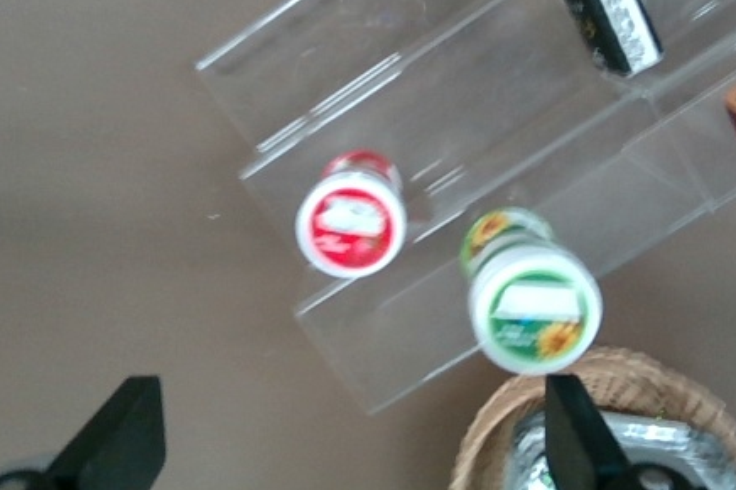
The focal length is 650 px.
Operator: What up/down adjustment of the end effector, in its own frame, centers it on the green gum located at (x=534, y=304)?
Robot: down by 0.027 metres
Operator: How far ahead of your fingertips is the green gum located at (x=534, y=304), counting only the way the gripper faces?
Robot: 0.123 metres
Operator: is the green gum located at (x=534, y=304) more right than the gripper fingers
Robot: yes
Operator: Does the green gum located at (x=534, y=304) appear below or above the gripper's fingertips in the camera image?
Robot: above
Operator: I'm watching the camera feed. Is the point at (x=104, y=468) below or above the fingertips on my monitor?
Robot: below
